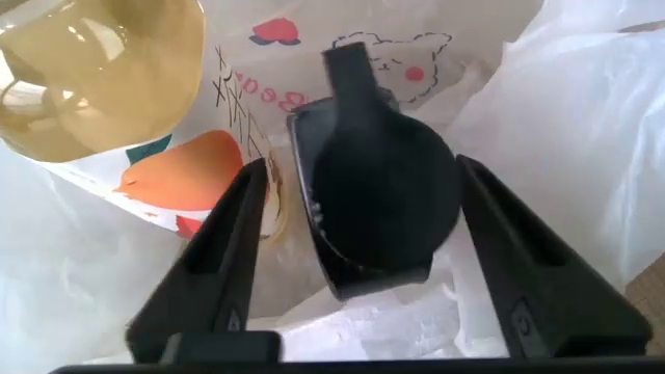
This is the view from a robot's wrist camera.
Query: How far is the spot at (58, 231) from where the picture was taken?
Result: approx. 175 mm
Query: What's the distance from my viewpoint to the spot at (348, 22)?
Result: approx. 202 mm
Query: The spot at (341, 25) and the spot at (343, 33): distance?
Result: approx. 6 mm
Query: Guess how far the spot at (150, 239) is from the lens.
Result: approx. 188 mm
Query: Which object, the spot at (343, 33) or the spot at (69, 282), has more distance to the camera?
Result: the spot at (343, 33)
